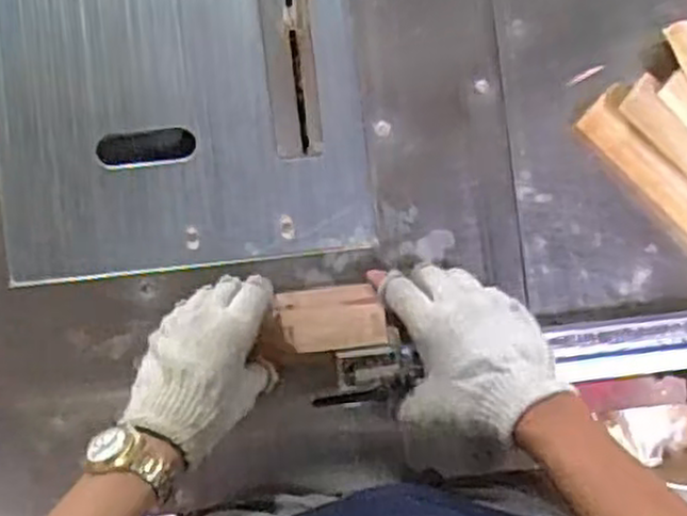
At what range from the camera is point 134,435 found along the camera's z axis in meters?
0.482

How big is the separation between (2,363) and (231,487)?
19.9 cm

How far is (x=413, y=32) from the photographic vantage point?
2.161 feet

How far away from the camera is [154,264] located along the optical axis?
62.3 cm

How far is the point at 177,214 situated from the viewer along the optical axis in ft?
2.062

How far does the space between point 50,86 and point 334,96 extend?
221 mm

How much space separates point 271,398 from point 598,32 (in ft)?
1.303

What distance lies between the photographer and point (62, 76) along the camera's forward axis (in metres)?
0.631

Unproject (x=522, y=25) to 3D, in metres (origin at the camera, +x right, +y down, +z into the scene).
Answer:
(0.143, -0.185, 0.658)

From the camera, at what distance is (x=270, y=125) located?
2.098ft

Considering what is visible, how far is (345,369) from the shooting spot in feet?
1.929

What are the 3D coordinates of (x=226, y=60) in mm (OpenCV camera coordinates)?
(-92, -154, 640)

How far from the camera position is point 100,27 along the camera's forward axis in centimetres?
63.6

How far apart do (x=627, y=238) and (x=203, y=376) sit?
1.164 ft

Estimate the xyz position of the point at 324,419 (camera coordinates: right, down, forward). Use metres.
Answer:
(-0.015, 0.127, 0.622)

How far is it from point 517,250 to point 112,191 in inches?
12.66

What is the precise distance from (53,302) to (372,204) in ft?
0.846

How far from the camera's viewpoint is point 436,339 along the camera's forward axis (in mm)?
558
